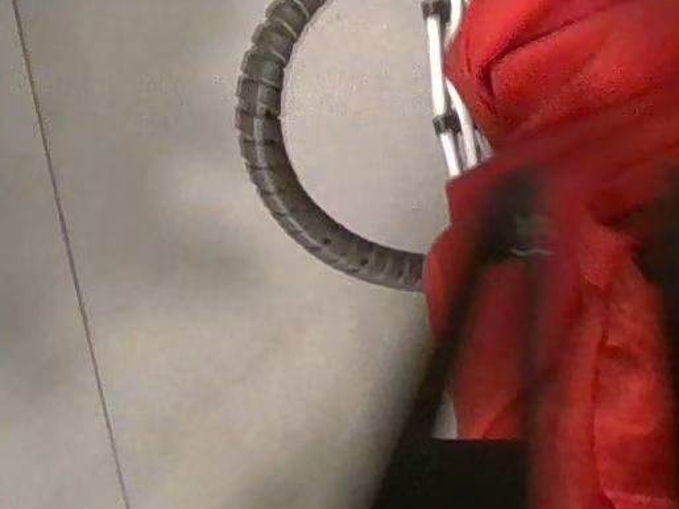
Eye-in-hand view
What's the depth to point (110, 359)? 94.5 centimeters, roughly.
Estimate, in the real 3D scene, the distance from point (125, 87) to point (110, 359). The distance is about 27.9 centimeters.
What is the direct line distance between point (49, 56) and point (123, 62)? Estimated: 9.2 centimeters.
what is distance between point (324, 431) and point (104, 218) It comes to 30.5 centimeters.
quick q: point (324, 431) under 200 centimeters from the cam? yes
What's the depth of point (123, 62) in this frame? It's roughly 84.8 centimeters from the lens.
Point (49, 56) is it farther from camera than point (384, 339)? yes
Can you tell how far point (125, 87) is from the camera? Roughly 85.3 centimeters.
